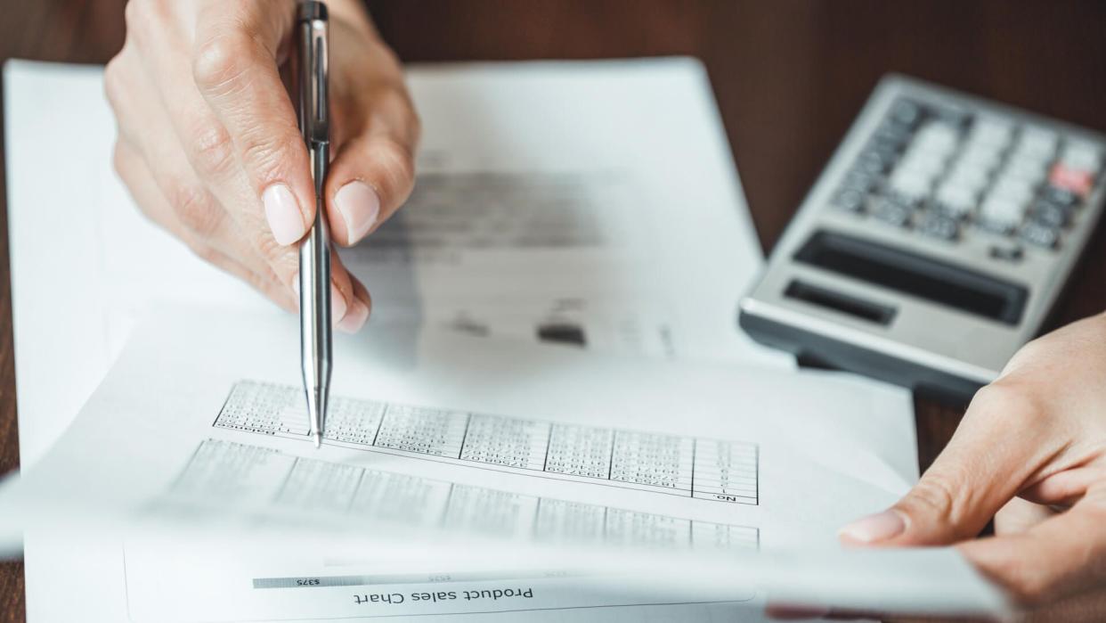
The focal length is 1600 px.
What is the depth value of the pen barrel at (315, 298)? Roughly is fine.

Roughly 47 centimetres from the viewpoint.

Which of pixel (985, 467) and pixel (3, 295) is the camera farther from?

It's pixel (3, 295).

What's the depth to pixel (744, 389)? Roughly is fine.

That's 51 centimetres.

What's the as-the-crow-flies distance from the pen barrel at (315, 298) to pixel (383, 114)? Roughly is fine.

Approximately 9 centimetres.

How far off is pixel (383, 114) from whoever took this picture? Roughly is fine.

I'd estimate 53 centimetres.

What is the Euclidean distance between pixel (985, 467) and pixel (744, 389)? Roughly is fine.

roughly 10 centimetres

